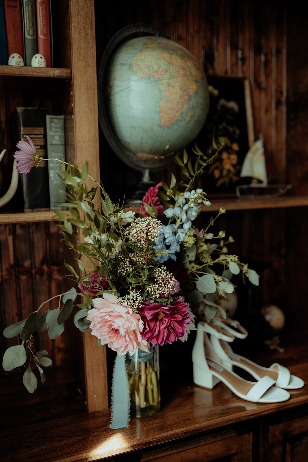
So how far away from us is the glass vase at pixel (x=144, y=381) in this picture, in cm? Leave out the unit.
130
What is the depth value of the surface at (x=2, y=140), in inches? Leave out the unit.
58
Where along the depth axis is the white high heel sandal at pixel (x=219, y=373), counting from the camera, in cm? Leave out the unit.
142
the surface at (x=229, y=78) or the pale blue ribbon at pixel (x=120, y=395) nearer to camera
pale blue ribbon at pixel (x=120, y=395)
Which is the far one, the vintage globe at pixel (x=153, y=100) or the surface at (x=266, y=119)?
surface at (x=266, y=119)
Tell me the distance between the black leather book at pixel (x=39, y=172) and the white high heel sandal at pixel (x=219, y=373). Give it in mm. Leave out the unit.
616
